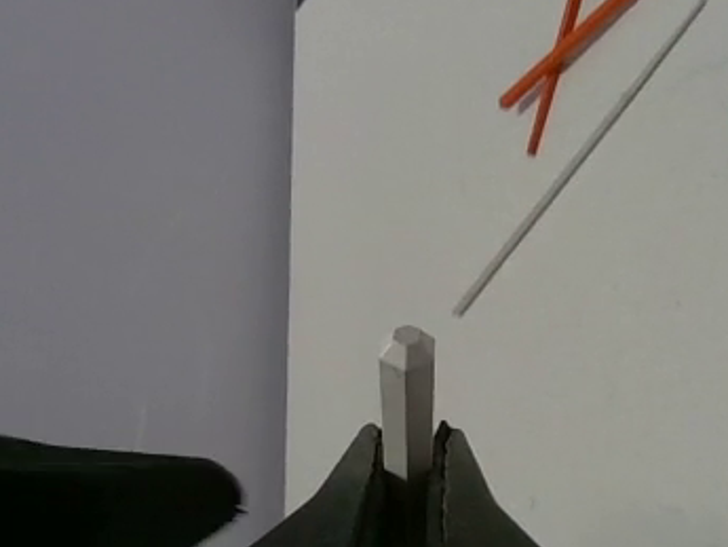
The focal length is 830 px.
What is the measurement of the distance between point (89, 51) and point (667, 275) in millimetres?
692

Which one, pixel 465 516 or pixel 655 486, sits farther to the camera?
pixel 655 486

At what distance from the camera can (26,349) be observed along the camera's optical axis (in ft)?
2.62

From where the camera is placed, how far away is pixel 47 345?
80.6 cm

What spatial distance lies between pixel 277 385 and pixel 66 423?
8.06 inches

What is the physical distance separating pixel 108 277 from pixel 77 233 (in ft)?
0.17

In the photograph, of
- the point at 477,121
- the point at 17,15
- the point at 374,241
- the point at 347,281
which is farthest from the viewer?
the point at 17,15

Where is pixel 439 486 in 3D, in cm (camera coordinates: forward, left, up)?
(11.0, -1.0, -2.9)

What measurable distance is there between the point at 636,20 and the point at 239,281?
579mm

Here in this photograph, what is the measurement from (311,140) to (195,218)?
15.2cm

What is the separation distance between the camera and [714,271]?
0.997ft

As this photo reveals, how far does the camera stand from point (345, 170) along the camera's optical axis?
28.00 inches

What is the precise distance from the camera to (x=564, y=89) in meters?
0.41

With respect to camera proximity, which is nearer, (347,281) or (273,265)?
(347,281)

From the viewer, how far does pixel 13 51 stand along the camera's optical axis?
83.6cm

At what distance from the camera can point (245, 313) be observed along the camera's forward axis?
873mm

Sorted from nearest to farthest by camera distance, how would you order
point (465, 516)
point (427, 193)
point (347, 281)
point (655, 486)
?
1. point (465, 516)
2. point (655, 486)
3. point (427, 193)
4. point (347, 281)

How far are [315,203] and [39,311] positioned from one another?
0.28 m

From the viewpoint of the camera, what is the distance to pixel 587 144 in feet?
1.26

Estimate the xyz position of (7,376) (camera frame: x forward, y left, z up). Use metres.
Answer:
(0.791, 0.327, -0.097)

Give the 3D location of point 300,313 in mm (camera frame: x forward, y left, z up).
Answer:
(799, 59, -39)

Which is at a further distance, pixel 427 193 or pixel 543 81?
pixel 427 193

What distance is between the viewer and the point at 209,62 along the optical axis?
0.90 meters
